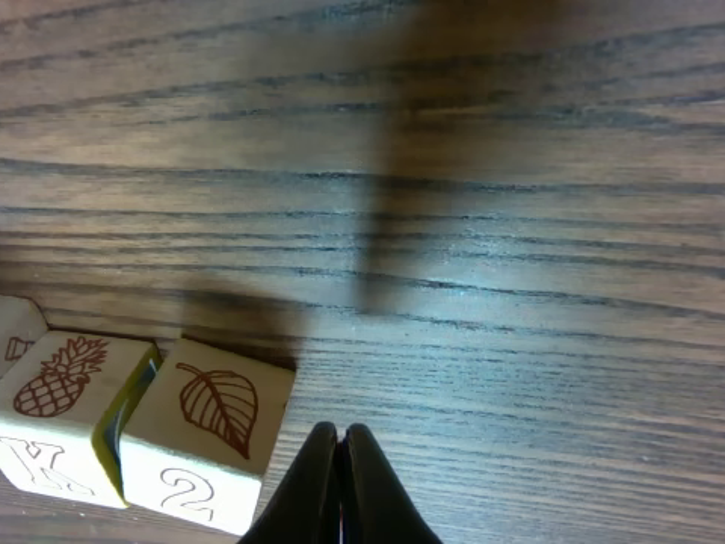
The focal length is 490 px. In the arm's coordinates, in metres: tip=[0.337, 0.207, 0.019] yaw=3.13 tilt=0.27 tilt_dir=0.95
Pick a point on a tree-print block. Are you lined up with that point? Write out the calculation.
Tree-print block: at (200, 432)
Going straight down, the gripper lands at: (354, 356)
Offset right in the picture ≈ -0.029 m
Offset up in the picture ≈ -0.003 m
Picture right, in the arm's axes = (cos(yaw), sin(yaw)) = (cos(3.13), sin(3.13)) = (-1.000, 0.012)
Picture up, in the arm's axes = (-sin(yaw), cos(yaw)) = (-0.012, -1.000)
Move = offset right × picture right + offset up × picture up = -0.029 × (-1.000, 0.012) + (-0.003) × (-0.012, -1.000) = (0.029, 0.003) m
New position = tip + move = (0.337, 0.207) + (0.029, 0.003) = (0.366, 0.210) m
Distance to move = √(0.029² + 0.003²) = 0.029 m
Lined up (within 0.02 m)? 0.029 ≥ 0.02, so no
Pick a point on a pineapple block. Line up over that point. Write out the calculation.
Pineapple block: at (49, 417)
Going straight down, the gripper lands at: (354, 356)
Offset right in the picture ≈ -0.063 m
Offset up in the picture ≈ -0.004 m
Picture right, in the arm's axes = (cos(yaw), sin(yaw)) = (cos(3.13), sin(3.13)) = (-1.000, 0.012)
Picture up, in the arm's axes = (-sin(yaw), cos(yaw)) = (-0.012, -1.000)
Move = offset right × picture right + offset up × picture up = -0.063 × (-1.000, 0.012) + (-0.004) × (-0.012, -1.000) = (0.063, 0.003) m
New position = tip + move = (0.337, 0.207) + (0.063, 0.003) = (0.400, 0.210) m
Distance to move = √(0.063² + 0.003²) = 0.063 m
Lined up before the move (within 0.02 m)? 0.063 ≥ 0.02, so no
